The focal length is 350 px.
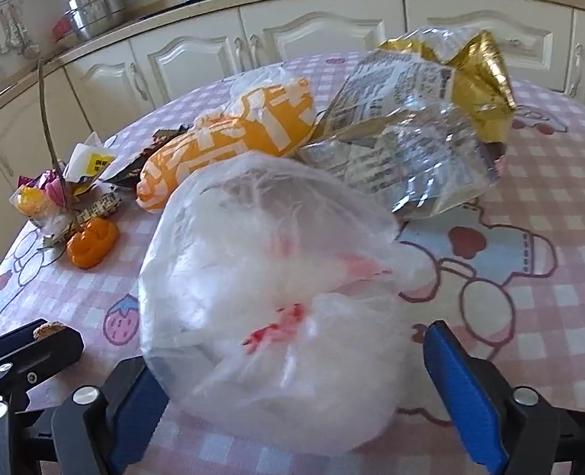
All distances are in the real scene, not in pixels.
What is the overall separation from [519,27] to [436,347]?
0.831 m

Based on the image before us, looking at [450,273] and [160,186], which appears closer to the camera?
[450,273]

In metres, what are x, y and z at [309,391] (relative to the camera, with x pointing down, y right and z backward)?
(0.039, 0.004, -0.082)

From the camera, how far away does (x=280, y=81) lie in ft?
0.656

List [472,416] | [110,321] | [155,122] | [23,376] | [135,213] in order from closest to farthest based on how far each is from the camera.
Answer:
[472,416] < [23,376] < [110,321] < [135,213] < [155,122]

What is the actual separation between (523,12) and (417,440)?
0.856 metres

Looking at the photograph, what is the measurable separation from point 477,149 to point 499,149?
0.036 feet

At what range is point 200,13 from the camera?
791 millimetres

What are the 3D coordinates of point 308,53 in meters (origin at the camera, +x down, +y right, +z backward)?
(-0.469, 0.037, -0.807)

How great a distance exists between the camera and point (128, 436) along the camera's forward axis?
0.227 feet

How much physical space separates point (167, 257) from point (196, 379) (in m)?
0.035

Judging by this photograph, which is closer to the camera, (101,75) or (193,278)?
(193,278)

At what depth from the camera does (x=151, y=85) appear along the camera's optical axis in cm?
102.3

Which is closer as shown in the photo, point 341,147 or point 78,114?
point 341,147

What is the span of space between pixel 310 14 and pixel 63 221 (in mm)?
751

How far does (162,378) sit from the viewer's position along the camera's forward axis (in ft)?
0.287

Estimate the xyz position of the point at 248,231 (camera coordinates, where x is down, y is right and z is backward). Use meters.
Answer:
(-0.002, -0.012, -0.097)

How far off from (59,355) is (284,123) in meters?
0.174

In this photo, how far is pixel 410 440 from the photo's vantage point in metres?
0.105

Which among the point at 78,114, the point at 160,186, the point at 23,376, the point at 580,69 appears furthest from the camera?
the point at 78,114

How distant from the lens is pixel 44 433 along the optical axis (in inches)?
2.35

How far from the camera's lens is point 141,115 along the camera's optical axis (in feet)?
3.728

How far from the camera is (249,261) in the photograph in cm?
9.3
